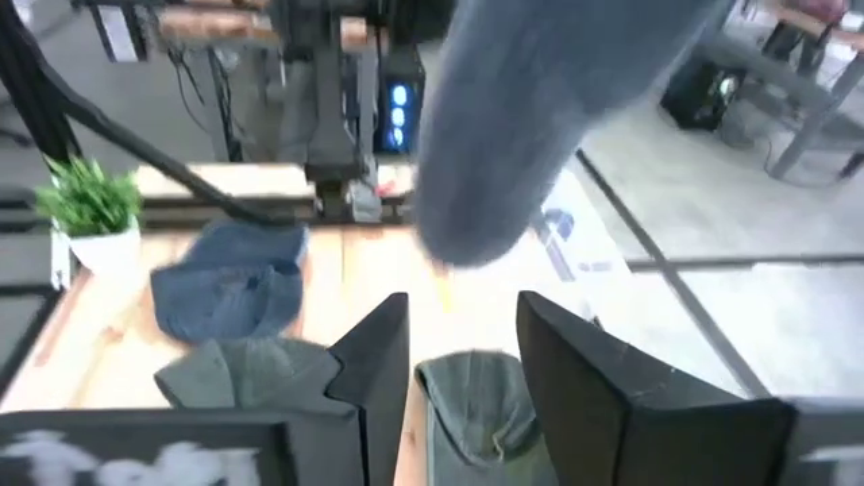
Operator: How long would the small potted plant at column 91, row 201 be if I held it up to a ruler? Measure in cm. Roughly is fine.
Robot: around 15 centimeters
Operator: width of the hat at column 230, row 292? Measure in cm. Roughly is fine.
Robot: around 19 centimeters
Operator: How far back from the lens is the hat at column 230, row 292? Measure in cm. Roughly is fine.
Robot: around 59 centimeters
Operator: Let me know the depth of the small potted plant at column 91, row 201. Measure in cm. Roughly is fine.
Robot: around 55 centimeters
